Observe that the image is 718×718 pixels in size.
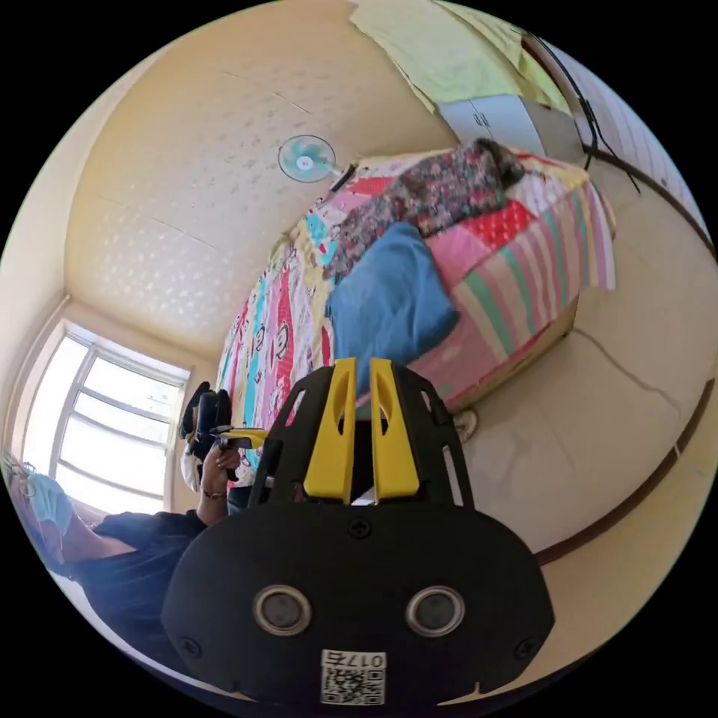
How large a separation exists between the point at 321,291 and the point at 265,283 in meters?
1.032

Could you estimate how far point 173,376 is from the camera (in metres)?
1.783

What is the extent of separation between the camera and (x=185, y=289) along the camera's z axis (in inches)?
56.96

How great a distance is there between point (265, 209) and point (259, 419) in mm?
1479

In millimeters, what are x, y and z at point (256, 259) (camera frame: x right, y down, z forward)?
(-828, -878, 1468)

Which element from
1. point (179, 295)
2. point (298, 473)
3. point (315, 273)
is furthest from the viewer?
point (179, 295)

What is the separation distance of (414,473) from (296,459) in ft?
0.132

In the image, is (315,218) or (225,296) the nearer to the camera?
(315,218)

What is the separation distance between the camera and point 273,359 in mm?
721

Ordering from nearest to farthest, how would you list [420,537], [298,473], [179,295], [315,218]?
[420,537], [298,473], [315,218], [179,295]

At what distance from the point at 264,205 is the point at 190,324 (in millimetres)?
1394

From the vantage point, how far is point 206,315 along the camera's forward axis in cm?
170.8

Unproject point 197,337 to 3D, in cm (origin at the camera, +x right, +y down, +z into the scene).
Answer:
(-172.7, -31.2, 185.8)

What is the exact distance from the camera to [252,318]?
1.248m

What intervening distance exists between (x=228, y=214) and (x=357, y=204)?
1196 millimetres

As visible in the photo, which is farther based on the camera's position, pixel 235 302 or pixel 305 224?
pixel 235 302

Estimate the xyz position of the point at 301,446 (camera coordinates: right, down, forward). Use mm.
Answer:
(-20, 28, 71)

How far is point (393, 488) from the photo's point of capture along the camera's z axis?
59 mm

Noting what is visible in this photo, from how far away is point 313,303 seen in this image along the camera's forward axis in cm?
61.8

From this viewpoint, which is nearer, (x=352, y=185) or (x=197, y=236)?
(x=352, y=185)

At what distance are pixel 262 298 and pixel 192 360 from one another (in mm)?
1402

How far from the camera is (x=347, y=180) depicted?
0.891 m

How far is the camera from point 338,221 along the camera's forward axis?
0.710 m
